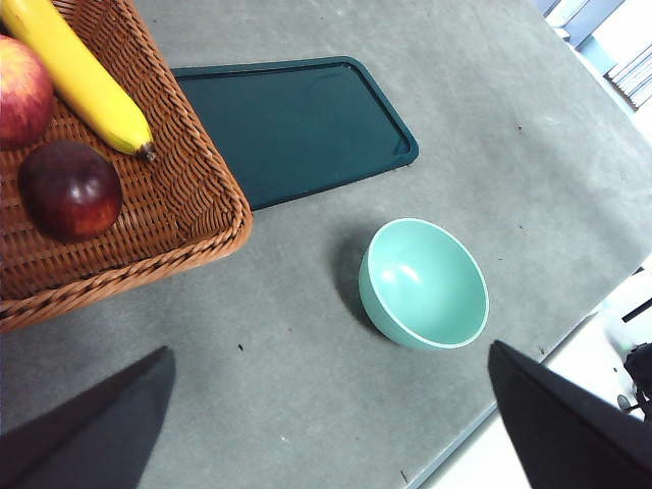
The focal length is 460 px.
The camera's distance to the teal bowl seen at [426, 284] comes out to 45 centimetres.
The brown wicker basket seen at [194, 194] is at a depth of 35 centimetres.
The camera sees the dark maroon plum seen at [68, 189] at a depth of 28 centimetres.
